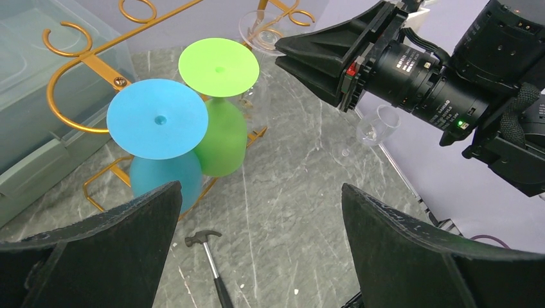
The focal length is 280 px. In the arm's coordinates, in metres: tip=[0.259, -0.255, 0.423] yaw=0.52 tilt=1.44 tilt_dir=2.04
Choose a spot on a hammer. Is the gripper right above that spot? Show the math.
Hammer: pixel (199, 239)
Spot straight below the gripper: (184, 279)
Offset right in the picture ≈ 0.015 m
Offset up in the picture ≈ 0.068 m
Picture right, in the arm's axes = (cos(yaw), sin(yaw)) = (cos(0.52), sin(0.52)) = (0.868, 0.497)
Picture up, in the arm's axes = (-sin(yaw), cos(yaw)) = (-0.497, 0.868)
Move = offset right * picture right + offset up * picture up = 0.015 * (0.868, 0.497) + 0.068 * (-0.497, 0.868) = (-0.021, 0.066) m
Goal = tip + move = (0.259, -0.255) + (-0.021, 0.066) = (0.238, -0.189) m
Length of the move = sqrt((-0.021)^2 + 0.066^2) = 0.069 m
Lined up (within 0.02 m)? 0.069 >= 0.02, so no
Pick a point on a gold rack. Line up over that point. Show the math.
Gold rack: pixel (84, 57)
Spot straight below the gripper: (184, 279)
Offset right in the picture ≈ -0.137 m
Offset up in the picture ≈ 0.128 m
Picture right, in the arm's axes = (cos(yaw), sin(yaw)) = (cos(0.52), sin(0.52)) = (0.868, 0.497)
Picture up, in the arm's axes = (-sin(yaw), cos(yaw)) = (-0.497, 0.868)
Move = offset right * picture right + offset up * picture up = -0.137 * (0.868, 0.497) + 0.128 * (-0.497, 0.868) = (-0.183, 0.043) m
Goal = tip + move = (0.259, -0.255) + (-0.183, 0.043) = (0.076, -0.212) m
Length of the move = sqrt((-0.183)^2 + 0.043^2) = 0.188 m
Lined up to begin with (within 0.02 m)? 0.188 >= 0.02, so no
